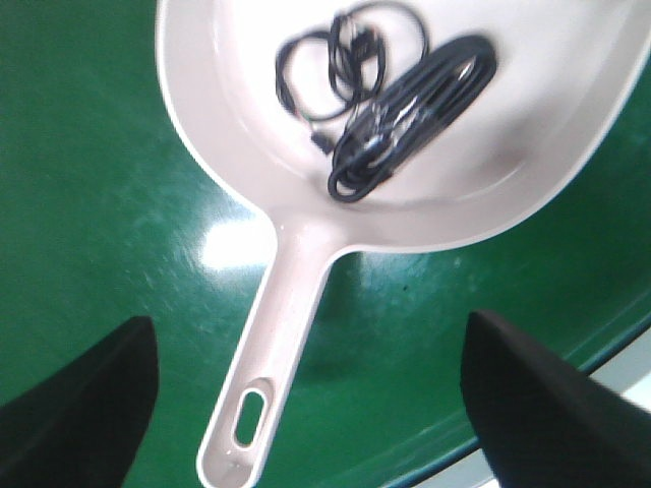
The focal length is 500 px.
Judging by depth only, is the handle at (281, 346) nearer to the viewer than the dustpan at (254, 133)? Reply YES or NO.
YES
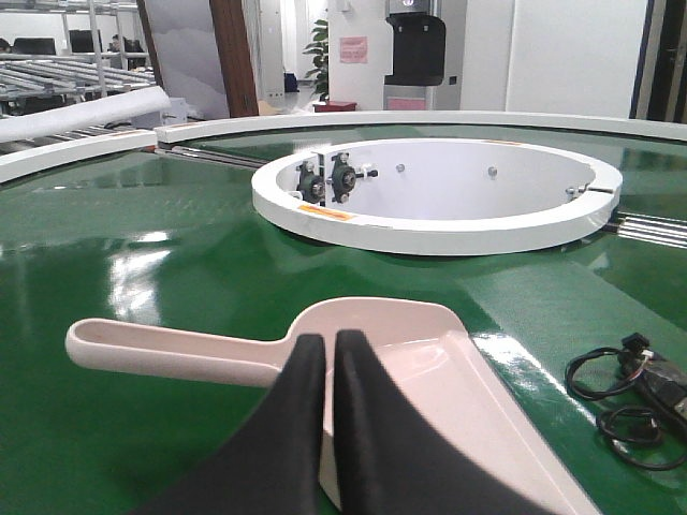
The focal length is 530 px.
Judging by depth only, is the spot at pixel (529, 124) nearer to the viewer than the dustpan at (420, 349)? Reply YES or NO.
NO
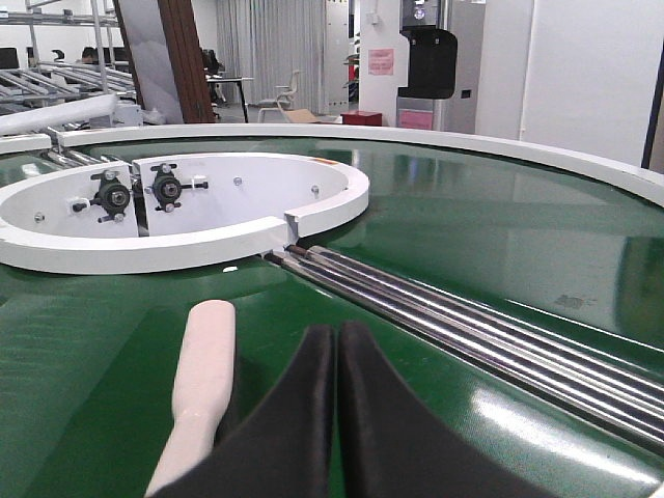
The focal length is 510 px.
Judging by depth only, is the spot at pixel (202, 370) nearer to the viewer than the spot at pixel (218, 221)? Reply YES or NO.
YES
